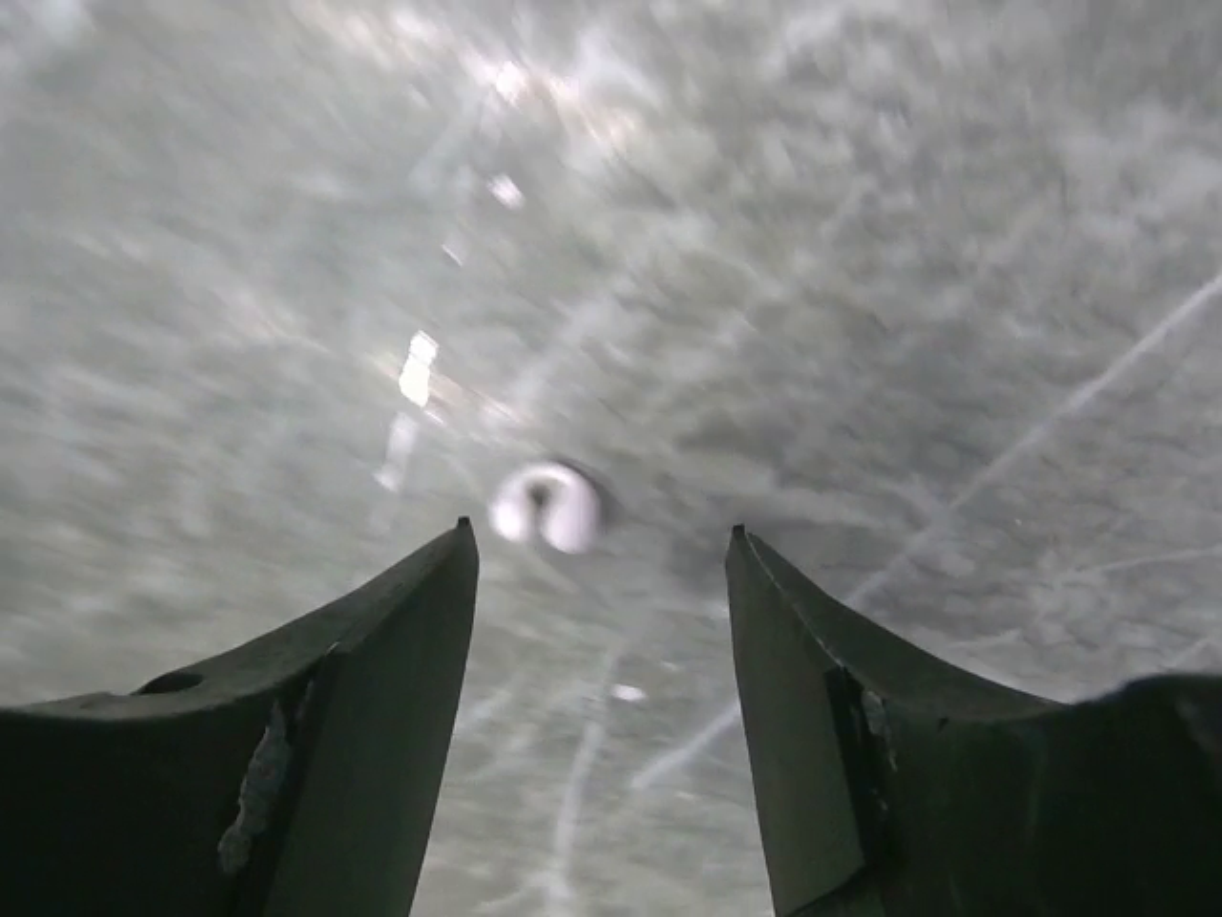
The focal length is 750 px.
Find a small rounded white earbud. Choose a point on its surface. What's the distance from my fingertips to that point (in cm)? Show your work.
Where the fingertips would meet: at (598, 547), depth ≈ 14.9 cm
Small rounded white earbud: at (545, 497), depth ≈ 20.8 cm
Forward = object depth − fingertip depth = 20.8 − 14.9 = 5.9 cm
Right of the fingertips ≈ -1.7 cm
Down from the fingertips ≈ -0.6 cm
Distance = √(forward² + right² + down²) = √(5.9² + (-1.7)² + (-0.6)²) = 6.2 cm
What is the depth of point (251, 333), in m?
0.204
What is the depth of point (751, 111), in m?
0.177
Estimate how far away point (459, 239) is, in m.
0.192
